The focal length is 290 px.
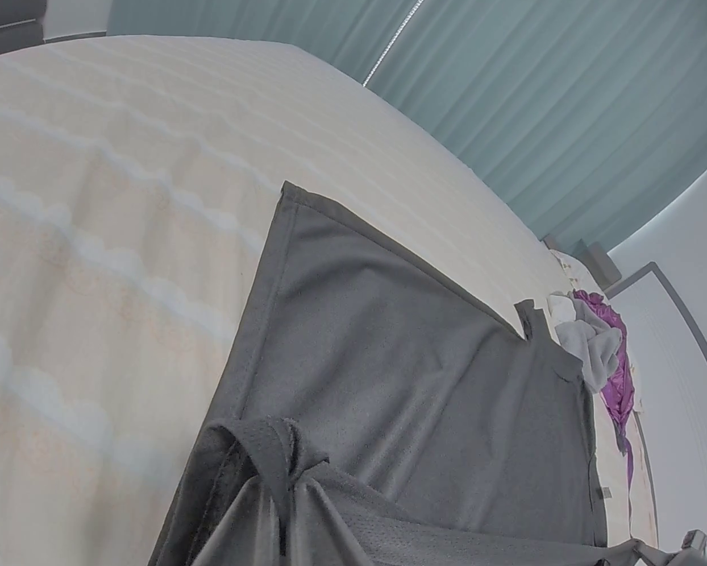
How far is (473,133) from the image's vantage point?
1.483m

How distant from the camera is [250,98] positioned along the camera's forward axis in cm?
37.3

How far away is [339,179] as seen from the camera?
34.5cm

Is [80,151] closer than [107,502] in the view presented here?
No

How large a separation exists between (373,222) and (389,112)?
794mm

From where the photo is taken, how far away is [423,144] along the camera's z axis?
34.39 inches

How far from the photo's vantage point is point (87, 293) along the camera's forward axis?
0.347ft

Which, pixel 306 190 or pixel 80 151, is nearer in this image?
pixel 80 151

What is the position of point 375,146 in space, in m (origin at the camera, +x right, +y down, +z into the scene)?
(0.047, -0.249, 0.534)

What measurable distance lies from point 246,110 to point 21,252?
32.4 cm

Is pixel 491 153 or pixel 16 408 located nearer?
pixel 16 408

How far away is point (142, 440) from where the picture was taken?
0.089 metres

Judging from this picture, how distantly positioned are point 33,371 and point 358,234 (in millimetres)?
257

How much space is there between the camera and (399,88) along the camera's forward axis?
1.405 metres

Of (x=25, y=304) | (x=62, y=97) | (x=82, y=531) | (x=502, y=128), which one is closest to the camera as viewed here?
(x=82, y=531)

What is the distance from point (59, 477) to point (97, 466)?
1.6 cm

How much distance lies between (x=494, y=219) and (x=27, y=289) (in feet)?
3.056

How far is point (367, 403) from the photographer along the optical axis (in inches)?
6.67

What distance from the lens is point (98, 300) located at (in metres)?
0.108

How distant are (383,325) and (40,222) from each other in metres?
0.234

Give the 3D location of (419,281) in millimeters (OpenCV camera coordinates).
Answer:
(65, -2, 296)

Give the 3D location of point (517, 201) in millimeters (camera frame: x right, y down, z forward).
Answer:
(956, -482, 1660)

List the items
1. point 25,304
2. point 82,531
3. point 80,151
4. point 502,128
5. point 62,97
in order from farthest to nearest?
point 502,128 → point 62,97 → point 80,151 → point 25,304 → point 82,531
